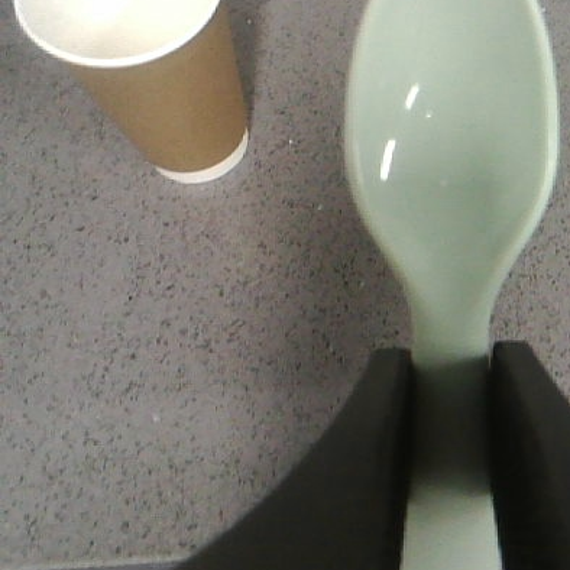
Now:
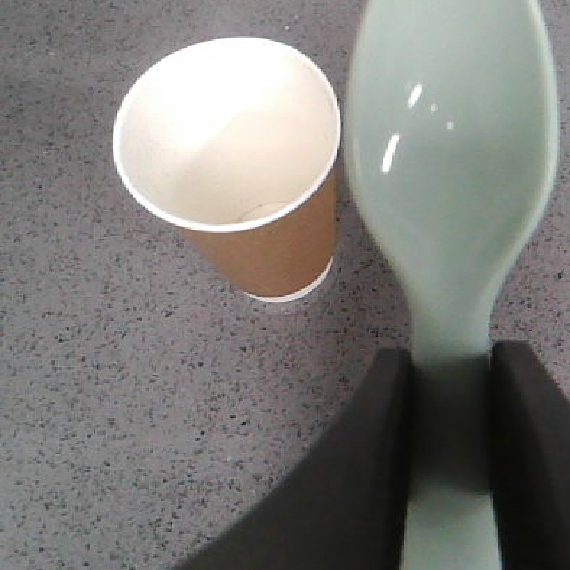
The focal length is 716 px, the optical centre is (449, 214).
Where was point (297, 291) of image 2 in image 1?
[211, 167]
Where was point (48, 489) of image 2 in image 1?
out of view
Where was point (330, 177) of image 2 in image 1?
[219, 28]
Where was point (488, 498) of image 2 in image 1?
moved
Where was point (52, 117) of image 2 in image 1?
out of view
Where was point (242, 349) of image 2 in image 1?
[165, 225]
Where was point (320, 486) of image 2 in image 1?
on the gripper
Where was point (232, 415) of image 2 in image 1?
[158, 280]
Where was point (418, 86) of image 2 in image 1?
moved
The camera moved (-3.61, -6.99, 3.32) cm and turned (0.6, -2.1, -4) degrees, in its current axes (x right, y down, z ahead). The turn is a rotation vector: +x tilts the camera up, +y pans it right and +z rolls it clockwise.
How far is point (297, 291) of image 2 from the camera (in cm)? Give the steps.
Match in image 1: (211, 167)
Lens distortion: small
Without the rotation = (211, 167) rotated by (-0.6, 2.1, 4) degrees = (243, 160)
Shift in y = 160 - 291 = -131 px
Pixels from centre = 160 - 214 = -54 px
Depth = (focal length * move down - pixels from centre * move ahead) / shift = (716 * (-6.99) - (-54) * 3.32) / (-131) = (-5004.84 - (-179.28)) / (-131) = -4825.56 / (-131) = 36.8 cm
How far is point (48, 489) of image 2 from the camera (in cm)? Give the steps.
Match in image 1: out of view, so can't triangulate
Depth ≈ 33.4 cm
